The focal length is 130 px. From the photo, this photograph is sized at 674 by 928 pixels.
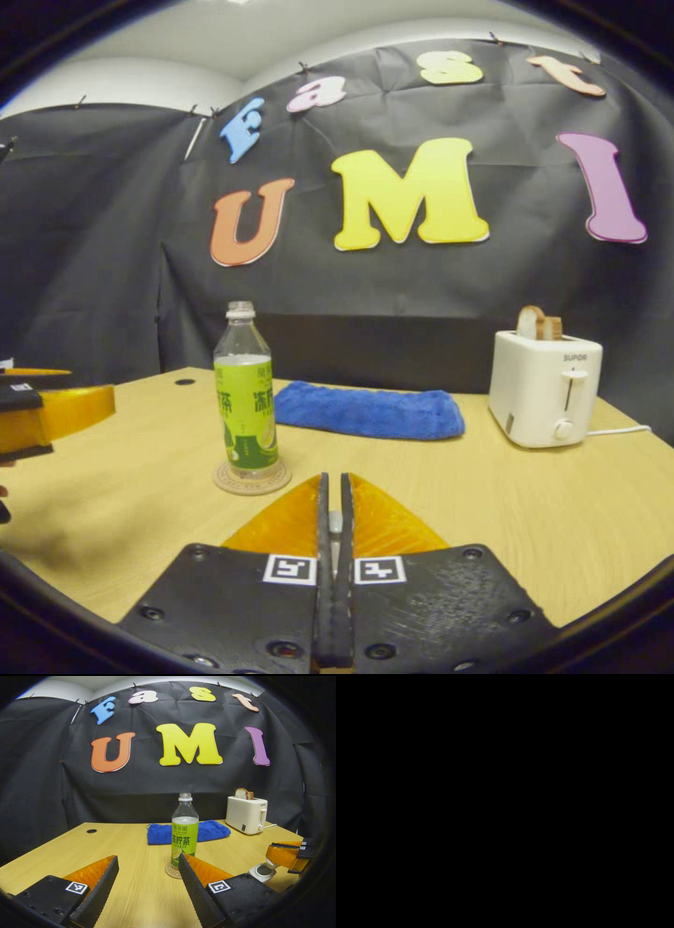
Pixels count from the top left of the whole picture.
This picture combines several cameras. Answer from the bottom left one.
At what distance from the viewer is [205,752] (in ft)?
2.021

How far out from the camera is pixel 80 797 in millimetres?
646

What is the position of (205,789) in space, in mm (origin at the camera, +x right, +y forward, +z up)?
(197, 632, 75)

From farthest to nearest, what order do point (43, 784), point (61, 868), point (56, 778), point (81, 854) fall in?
point (56, 778) → point (43, 784) → point (81, 854) → point (61, 868)

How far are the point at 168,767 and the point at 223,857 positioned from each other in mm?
527

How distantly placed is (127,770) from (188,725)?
1.576 feet

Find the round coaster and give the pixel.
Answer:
(171, 870)

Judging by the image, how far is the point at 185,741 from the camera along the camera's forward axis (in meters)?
0.614

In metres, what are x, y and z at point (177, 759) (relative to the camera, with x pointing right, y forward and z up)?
(0.057, 0.628, 0.256)

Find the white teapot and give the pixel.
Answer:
[261, 872]

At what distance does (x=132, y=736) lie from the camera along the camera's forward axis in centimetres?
62.9

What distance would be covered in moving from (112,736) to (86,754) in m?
0.224

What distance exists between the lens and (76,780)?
0.626 metres

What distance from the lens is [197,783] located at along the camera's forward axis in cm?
63.2

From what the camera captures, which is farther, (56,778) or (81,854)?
(56,778)

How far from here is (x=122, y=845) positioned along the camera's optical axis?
0.386m

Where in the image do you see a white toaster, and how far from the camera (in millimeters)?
(246, 814), 441 millimeters

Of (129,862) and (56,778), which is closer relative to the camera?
(129,862)

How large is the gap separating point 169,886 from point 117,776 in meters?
0.632

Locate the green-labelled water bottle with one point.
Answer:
(184, 831)

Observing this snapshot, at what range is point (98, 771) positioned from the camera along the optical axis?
2.098 feet
